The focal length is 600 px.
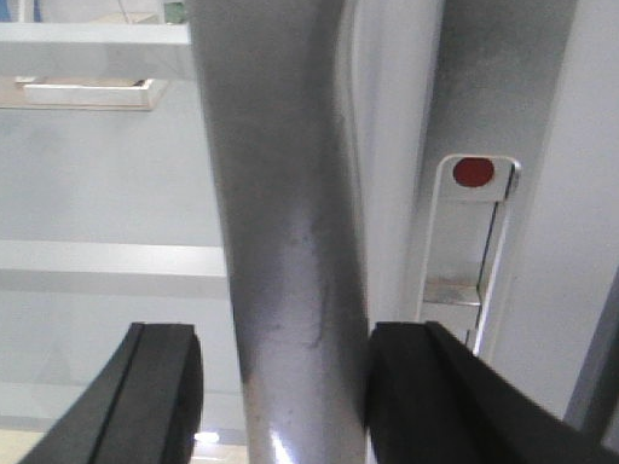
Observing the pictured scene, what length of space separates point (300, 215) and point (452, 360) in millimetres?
34

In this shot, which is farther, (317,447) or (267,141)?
(317,447)

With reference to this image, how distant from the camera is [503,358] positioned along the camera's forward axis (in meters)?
0.216

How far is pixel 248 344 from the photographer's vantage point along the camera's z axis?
0.096 meters

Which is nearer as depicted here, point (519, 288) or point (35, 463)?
point (35, 463)

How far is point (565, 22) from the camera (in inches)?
6.51

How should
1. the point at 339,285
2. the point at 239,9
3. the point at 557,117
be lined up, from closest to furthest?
1. the point at 239,9
2. the point at 339,285
3. the point at 557,117

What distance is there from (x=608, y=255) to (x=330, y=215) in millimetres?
136

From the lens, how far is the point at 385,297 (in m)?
0.225

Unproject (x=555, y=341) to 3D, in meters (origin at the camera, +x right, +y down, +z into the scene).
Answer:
(0.082, 0.036, 0.206)

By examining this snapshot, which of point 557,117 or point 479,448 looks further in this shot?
point 557,117

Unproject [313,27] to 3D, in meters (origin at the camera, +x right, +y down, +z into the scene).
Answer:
(0.000, -0.023, 0.066)

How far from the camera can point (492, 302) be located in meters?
0.210

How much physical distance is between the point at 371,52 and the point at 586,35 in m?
0.058

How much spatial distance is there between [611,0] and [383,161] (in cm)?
7.7

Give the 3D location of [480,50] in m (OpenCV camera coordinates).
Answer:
(0.051, -0.054, 0.178)

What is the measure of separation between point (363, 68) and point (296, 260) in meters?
0.108

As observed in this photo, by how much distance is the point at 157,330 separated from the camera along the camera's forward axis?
0.100 metres

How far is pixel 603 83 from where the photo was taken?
16.7 centimetres

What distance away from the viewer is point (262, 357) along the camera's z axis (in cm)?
9.6

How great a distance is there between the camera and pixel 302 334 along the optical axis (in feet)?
0.300

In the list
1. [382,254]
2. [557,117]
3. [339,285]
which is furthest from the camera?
[382,254]

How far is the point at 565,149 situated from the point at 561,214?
0.065ft
